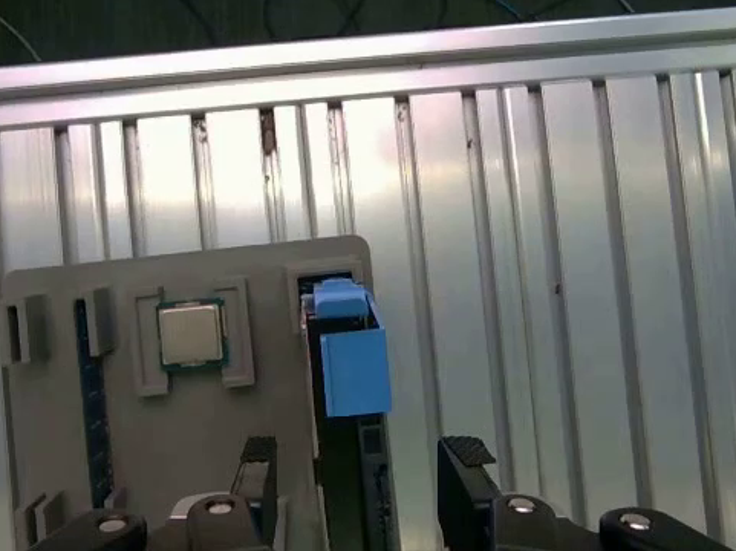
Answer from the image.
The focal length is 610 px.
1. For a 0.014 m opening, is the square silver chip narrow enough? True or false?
False.
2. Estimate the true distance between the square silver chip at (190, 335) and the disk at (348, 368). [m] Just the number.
0.158
